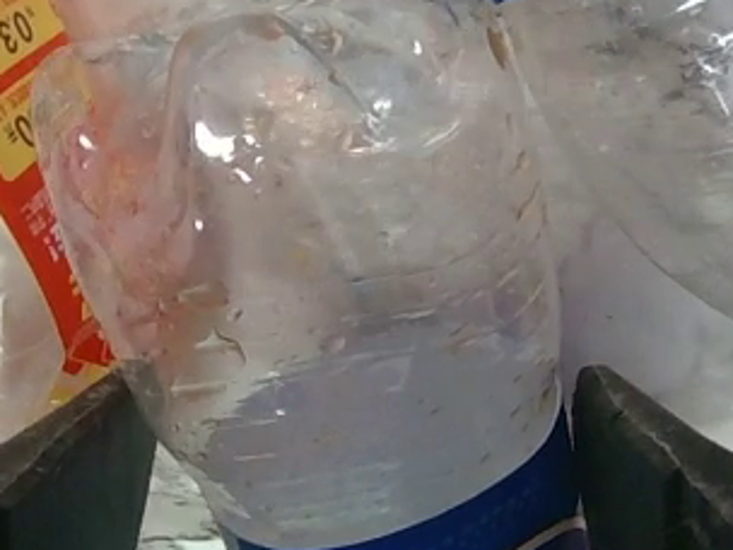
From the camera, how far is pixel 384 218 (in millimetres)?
102

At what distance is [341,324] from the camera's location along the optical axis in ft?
0.35

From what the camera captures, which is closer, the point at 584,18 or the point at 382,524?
the point at 584,18

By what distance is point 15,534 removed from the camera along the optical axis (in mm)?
93

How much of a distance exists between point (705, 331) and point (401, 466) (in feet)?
0.24

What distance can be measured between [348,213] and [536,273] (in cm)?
3.0

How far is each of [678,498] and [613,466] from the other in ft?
0.08

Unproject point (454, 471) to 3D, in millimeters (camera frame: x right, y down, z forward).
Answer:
(11, 24, 115)

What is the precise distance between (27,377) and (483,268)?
7.5 cm

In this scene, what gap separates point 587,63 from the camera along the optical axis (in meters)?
0.10

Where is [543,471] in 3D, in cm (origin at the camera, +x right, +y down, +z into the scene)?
(2.4, 2.6, 12.5)

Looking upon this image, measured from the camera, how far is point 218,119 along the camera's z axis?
99 millimetres

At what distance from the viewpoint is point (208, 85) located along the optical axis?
99 millimetres

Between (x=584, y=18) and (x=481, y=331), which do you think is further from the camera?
(x=481, y=331)

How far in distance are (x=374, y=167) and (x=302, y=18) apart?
1.8 centimetres

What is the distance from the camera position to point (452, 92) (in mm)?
102

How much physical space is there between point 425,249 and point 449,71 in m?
0.02

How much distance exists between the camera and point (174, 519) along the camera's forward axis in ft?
0.69

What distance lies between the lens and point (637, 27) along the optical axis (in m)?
0.09

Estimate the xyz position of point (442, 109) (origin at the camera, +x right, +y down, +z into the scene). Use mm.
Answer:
(8, -18, 102)
